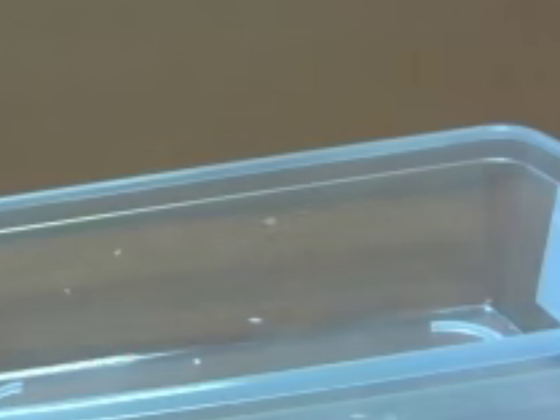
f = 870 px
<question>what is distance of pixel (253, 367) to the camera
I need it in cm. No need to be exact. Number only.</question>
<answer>45</answer>
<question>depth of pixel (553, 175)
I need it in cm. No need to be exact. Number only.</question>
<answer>44</answer>
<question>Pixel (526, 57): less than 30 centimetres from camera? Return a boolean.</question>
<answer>false</answer>
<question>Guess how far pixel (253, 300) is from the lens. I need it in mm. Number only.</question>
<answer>463</answer>
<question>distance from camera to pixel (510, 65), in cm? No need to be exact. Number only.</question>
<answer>64</answer>
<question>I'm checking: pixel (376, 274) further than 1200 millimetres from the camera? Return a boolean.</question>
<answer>false</answer>
